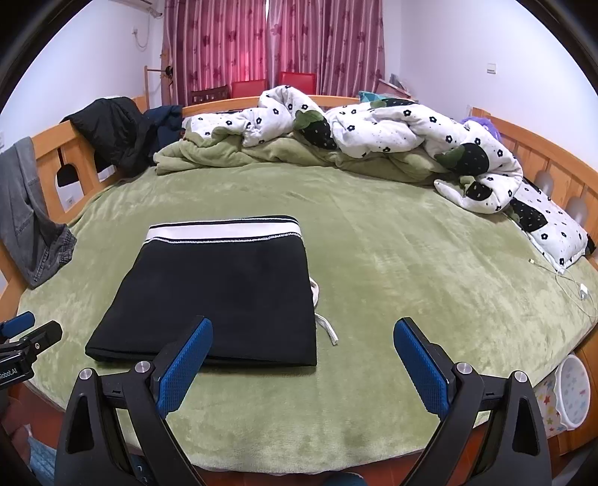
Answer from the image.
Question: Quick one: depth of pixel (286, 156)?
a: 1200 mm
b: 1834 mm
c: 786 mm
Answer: c

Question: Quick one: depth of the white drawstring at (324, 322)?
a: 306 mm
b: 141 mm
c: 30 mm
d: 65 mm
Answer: a

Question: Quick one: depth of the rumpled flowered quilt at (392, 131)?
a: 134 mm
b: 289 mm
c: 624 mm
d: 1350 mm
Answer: c

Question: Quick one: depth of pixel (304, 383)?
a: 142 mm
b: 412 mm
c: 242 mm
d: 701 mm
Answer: c

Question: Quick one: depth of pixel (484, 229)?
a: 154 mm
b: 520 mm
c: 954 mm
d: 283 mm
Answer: b

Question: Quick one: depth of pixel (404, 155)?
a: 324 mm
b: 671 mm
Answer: b

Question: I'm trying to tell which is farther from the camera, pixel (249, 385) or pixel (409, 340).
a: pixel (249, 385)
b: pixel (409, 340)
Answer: a

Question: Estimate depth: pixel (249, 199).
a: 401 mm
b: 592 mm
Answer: b

